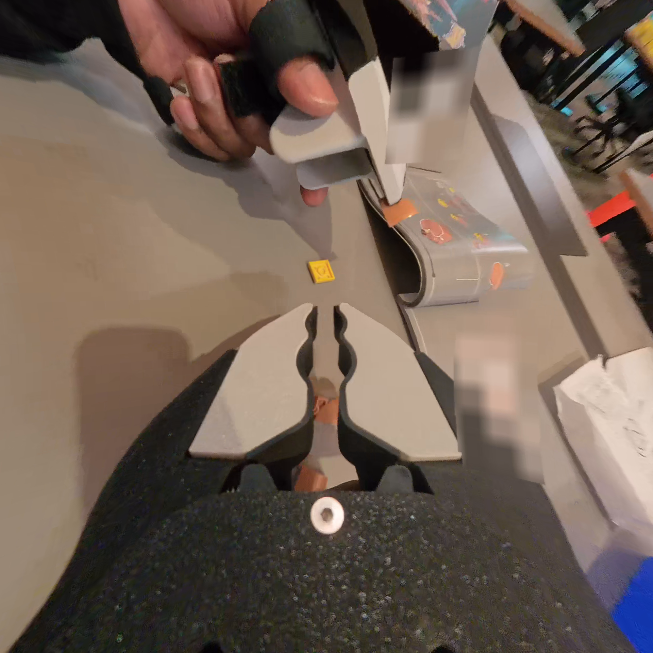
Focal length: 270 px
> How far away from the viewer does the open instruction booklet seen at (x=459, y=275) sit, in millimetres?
210 mm
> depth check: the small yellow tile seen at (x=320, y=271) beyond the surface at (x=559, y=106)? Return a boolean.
false
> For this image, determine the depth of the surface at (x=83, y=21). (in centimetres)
13.6 cm
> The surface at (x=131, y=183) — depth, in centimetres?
17.2 cm
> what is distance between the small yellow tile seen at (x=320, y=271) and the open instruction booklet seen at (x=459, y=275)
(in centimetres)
10.6 cm
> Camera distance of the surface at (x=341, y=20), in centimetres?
11.3 cm
